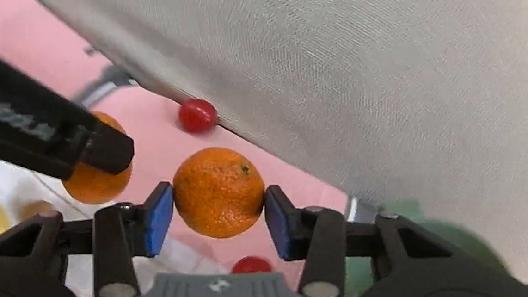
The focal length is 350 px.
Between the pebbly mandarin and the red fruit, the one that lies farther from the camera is the red fruit.
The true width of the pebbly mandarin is 36mm.
